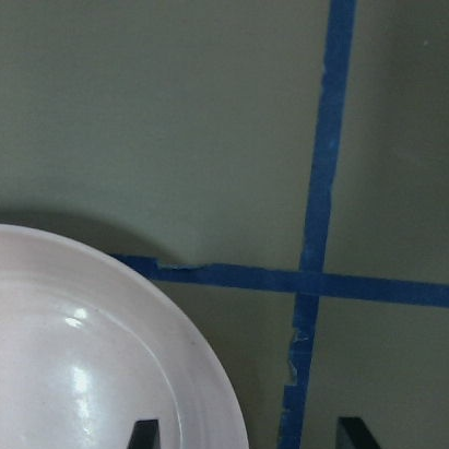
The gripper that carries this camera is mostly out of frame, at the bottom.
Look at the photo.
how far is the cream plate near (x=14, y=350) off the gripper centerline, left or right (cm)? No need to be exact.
left by 10

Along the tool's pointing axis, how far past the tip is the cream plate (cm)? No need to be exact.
6

